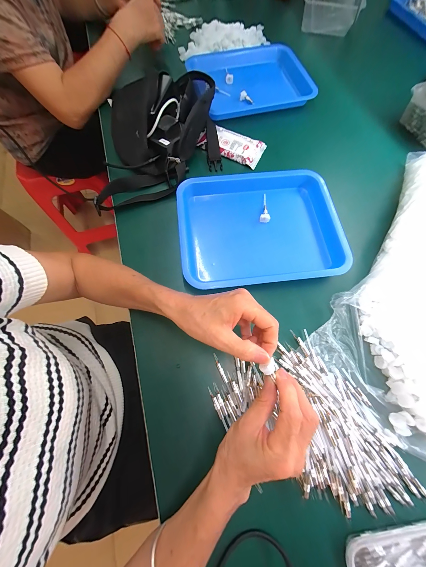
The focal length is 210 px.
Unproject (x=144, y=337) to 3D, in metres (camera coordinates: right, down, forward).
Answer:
(-0.107, 0.084, 0.325)

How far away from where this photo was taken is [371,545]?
0.233 m

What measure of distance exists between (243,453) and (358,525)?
0.665ft

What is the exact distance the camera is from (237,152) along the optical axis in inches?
17.46

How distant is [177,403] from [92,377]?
169 millimetres

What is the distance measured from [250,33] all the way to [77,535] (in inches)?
47.57

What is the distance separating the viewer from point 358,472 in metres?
0.263

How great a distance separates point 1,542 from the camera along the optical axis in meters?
0.173

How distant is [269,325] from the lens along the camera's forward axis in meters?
0.222

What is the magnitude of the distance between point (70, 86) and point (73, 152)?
207 mm

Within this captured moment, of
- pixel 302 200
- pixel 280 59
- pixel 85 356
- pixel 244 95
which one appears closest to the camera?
pixel 85 356

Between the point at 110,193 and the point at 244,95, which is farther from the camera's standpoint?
the point at 244,95

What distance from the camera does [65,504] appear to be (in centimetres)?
23.4

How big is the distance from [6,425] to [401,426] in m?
0.460

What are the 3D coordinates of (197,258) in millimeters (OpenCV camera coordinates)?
(-28, -45, 369)

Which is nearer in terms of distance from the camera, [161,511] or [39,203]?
[161,511]

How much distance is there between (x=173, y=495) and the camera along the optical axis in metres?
0.255

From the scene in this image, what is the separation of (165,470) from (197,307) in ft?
0.733

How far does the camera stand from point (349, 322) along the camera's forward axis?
341 mm

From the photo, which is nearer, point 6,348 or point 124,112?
point 6,348

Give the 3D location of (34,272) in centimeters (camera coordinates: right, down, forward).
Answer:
(-21.0, -1.3, 24.6)

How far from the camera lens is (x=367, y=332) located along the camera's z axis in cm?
33.0

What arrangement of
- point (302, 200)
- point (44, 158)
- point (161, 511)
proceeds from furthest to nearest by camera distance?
point (44, 158)
point (302, 200)
point (161, 511)
